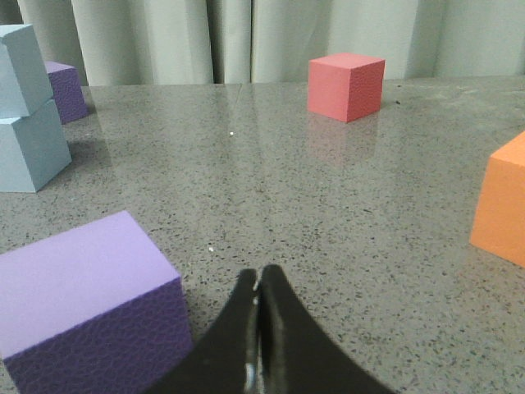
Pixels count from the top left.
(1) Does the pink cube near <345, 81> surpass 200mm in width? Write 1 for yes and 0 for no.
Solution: 0
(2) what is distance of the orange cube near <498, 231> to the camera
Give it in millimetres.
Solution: 243
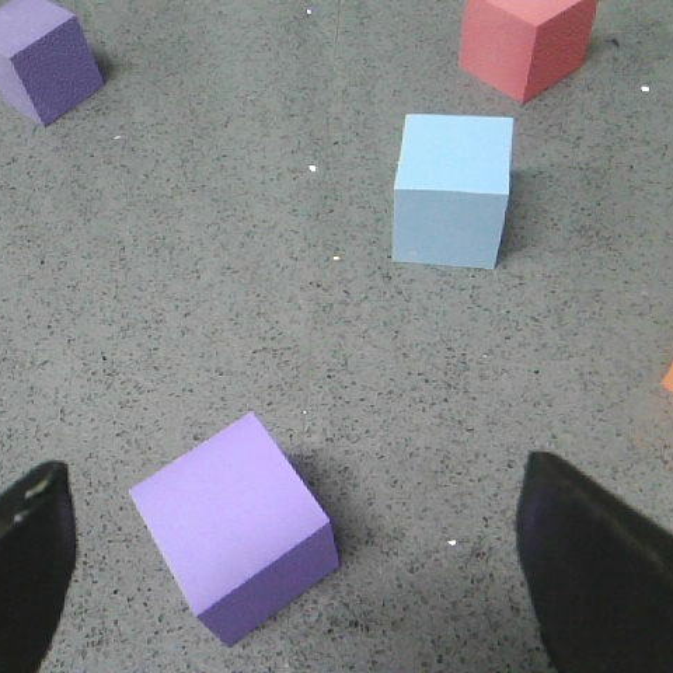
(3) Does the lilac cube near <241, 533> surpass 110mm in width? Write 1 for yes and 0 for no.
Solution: 0
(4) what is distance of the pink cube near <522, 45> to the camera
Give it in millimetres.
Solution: 452
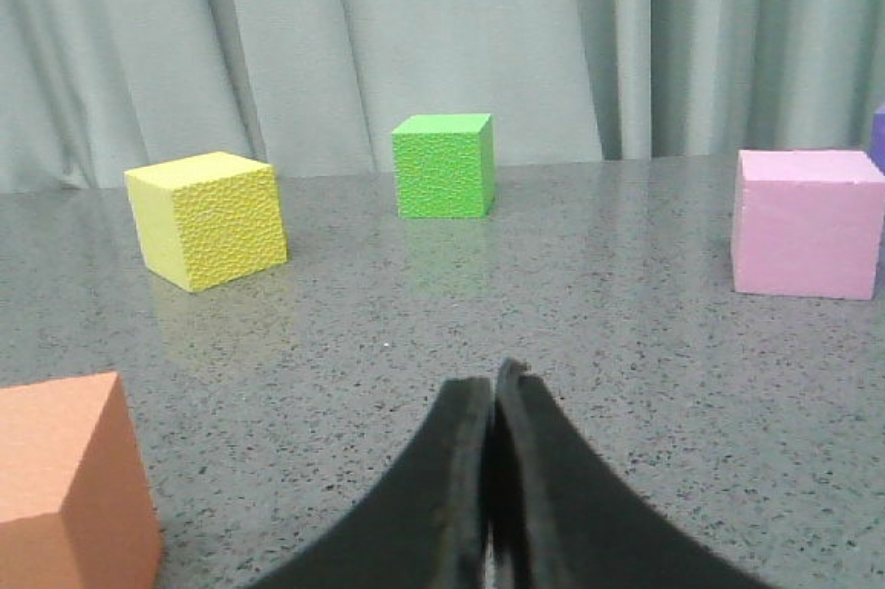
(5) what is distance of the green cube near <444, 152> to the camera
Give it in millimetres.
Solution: 500
